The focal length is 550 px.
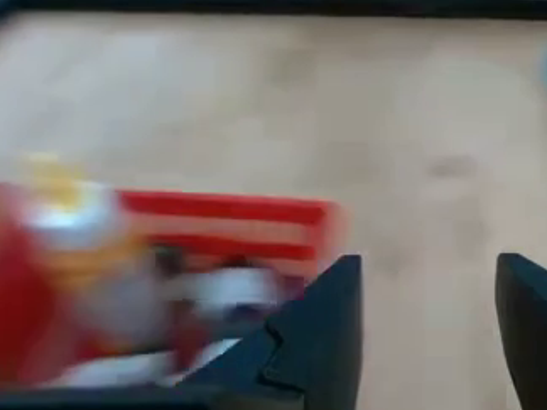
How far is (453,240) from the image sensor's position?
306 mm

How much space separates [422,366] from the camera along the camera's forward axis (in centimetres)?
25.5

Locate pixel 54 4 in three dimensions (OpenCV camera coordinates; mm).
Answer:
(-223, -210, 605)

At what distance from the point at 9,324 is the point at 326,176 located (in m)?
0.190

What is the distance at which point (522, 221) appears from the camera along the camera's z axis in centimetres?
30.5

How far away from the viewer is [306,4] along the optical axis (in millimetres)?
523

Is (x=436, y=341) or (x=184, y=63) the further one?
(x=184, y=63)

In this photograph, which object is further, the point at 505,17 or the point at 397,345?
the point at 505,17

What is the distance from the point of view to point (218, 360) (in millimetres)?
69

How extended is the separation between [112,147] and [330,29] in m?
0.222

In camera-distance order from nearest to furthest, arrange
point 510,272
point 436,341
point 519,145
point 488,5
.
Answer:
point 510,272, point 436,341, point 519,145, point 488,5

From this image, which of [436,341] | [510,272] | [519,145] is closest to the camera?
[510,272]

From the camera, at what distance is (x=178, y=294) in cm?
29.3

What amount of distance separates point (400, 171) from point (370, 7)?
8.80 inches

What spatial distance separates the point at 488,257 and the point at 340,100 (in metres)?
0.184

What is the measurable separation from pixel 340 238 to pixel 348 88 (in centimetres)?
15.9

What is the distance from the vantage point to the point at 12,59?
54.3 cm

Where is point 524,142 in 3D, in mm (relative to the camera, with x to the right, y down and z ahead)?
(172, -43, 352)

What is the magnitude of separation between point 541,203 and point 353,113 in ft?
0.509

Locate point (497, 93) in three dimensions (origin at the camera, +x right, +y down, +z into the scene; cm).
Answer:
(17.2, -8.6, 39.5)

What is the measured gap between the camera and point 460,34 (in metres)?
0.464

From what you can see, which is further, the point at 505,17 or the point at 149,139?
the point at 505,17

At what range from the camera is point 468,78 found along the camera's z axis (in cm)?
41.6
